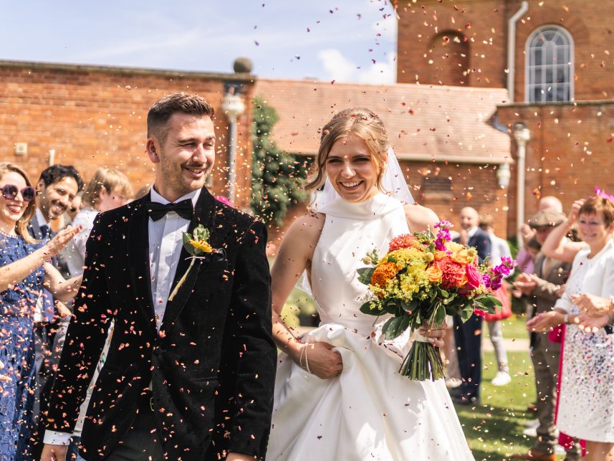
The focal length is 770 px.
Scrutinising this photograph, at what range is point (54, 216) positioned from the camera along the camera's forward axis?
20.6 ft

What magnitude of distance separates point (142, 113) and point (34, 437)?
11.7m

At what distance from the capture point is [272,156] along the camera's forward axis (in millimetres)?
21221

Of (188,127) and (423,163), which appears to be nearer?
(188,127)

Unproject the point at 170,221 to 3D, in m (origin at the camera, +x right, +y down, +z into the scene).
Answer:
(-0.56, -0.04, 3.15)

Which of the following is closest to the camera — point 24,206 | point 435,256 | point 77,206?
point 435,256

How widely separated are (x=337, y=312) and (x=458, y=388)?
6924 mm

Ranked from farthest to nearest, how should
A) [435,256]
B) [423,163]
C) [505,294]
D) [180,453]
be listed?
[423,163], [505,294], [435,256], [180,453]

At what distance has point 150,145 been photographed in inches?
124

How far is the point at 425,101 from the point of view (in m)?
24.0

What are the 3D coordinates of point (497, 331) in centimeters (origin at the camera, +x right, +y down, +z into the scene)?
(262, 139, 1060)

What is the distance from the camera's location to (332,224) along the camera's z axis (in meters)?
3.89

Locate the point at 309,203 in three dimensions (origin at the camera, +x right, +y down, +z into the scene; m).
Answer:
(0.02, -0.15, 4.38)

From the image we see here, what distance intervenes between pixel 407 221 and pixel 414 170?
58.6ft

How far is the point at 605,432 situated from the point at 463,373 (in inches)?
176

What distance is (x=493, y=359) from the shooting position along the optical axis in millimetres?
12691

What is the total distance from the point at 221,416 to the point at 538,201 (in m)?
20.4

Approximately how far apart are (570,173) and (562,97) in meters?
4.76

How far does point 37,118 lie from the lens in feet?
51.7

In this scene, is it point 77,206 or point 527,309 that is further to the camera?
point 527,309

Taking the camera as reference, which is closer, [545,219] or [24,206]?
[24,206]

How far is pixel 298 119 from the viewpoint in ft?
77.0

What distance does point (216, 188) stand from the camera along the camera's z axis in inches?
527
